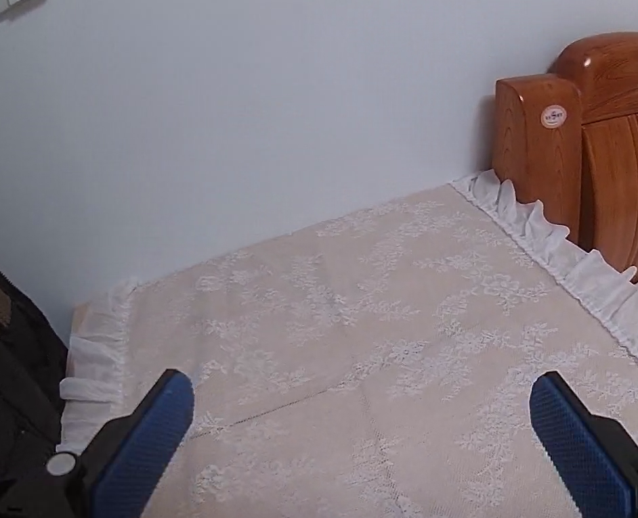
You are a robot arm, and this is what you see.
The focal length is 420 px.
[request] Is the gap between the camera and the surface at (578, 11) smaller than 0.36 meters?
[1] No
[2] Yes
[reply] 1
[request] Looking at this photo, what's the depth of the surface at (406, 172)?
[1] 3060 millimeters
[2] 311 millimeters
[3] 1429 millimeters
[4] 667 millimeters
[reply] 4
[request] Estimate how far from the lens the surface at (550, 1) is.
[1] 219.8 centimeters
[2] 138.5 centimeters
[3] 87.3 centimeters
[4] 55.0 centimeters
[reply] 4
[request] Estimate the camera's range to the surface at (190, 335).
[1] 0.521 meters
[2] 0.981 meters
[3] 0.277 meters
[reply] 1
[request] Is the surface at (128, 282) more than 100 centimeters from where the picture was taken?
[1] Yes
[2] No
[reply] 2
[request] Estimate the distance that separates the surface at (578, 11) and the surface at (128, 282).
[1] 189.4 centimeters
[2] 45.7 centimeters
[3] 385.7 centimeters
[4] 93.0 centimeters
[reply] 4
